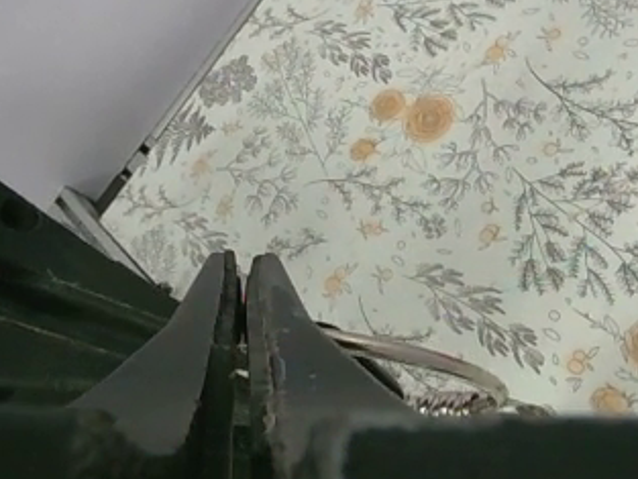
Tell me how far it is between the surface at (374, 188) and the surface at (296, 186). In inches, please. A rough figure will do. Somewhere around 3 inches.
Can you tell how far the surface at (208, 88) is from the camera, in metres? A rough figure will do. I'd estimate 0.73 metres.
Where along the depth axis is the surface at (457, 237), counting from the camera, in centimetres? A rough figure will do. Close to 54 centimetres.
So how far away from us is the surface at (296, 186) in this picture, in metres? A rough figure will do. Estimated at 0.63 metres.
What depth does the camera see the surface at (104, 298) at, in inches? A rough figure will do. 7 inches or so.
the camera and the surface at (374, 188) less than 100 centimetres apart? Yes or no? yes
